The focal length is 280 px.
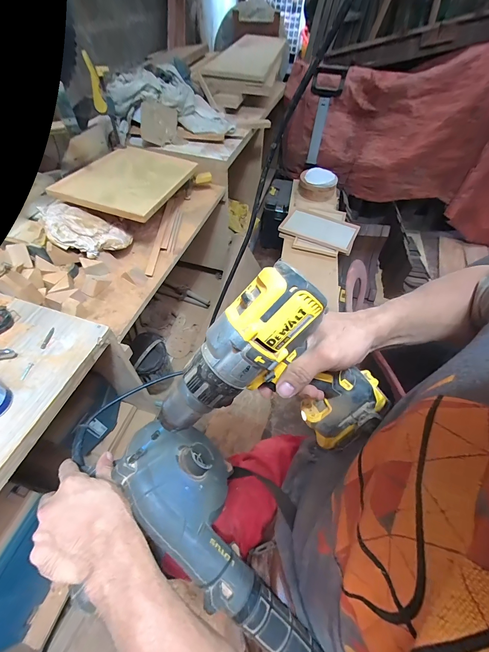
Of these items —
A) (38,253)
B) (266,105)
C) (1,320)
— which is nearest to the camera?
(1,320)

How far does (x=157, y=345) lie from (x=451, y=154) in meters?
2.469

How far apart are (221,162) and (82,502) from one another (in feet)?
3.815

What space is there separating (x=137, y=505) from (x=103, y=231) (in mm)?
772

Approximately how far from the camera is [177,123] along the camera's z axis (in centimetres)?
115.9

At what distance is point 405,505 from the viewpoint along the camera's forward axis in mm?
217

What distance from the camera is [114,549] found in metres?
0.264

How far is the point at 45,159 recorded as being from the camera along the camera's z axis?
1.066 metres

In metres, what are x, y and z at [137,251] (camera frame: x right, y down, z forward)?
(-0.345, -0.240, 0.883)

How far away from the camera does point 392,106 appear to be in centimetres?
176.2

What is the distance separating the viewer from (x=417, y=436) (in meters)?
0.214

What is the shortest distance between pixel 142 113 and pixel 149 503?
1325 millimetres

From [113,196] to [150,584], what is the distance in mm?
912

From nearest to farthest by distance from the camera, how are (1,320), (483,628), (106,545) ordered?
(483,628)
(106,545)
(1,320)

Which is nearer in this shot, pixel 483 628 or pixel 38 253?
pixel 483 628

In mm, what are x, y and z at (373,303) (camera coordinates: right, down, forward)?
(839, -146, 1789)

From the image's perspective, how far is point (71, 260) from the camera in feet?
2.585

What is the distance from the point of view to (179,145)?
1176 millimetres

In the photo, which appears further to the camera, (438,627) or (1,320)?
(1,320)

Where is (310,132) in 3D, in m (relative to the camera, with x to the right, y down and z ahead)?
(0.463, -1.355, 1.931)

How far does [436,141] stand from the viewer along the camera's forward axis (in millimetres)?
1874

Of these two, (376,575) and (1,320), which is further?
(1,320)

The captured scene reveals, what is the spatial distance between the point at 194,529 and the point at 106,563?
0.090 m
